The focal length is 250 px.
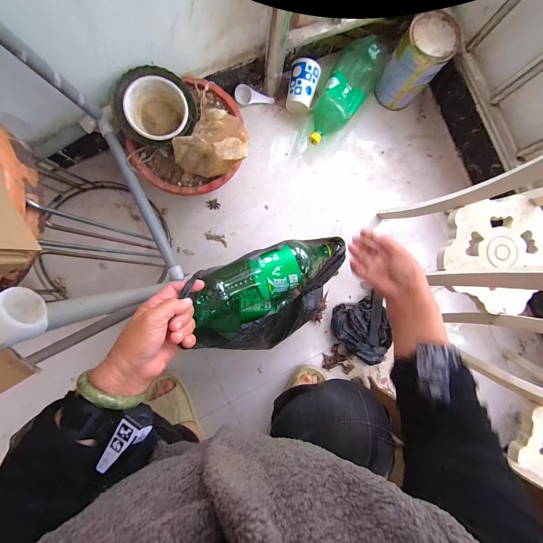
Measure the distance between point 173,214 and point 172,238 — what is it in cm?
6.7

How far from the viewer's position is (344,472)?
0.716 feet

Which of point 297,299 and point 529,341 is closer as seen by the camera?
point 297,299

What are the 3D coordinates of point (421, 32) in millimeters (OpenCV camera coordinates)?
(347, -554, 579)

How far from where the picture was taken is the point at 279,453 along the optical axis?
10.09 inches

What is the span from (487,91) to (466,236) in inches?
15.87

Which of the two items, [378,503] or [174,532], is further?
[378,503]

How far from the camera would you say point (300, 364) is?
2.324 feet

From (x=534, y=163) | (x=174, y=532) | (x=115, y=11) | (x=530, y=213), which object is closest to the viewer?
(x=174, y=532)

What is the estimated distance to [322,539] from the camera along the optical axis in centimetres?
17.3

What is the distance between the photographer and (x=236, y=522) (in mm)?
138

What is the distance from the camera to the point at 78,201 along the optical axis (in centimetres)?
65.8

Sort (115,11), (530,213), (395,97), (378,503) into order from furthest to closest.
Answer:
1. (395,97)
2. (530,213)
3. (115,11)
4. (378,503)

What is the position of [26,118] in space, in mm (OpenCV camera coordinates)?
(-515, -322, 526)

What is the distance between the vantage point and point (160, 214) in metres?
0.681

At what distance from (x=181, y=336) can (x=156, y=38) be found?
59.6cm

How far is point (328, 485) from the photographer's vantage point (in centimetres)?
21.0

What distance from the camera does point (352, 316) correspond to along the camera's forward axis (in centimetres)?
68.7

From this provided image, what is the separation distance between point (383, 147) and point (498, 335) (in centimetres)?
65.1

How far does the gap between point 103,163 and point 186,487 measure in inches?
31.29

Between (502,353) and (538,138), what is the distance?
58.3cm

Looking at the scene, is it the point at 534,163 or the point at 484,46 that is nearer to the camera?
the point at 534,163

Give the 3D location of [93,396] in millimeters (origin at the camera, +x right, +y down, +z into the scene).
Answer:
(-188, 132, 265)
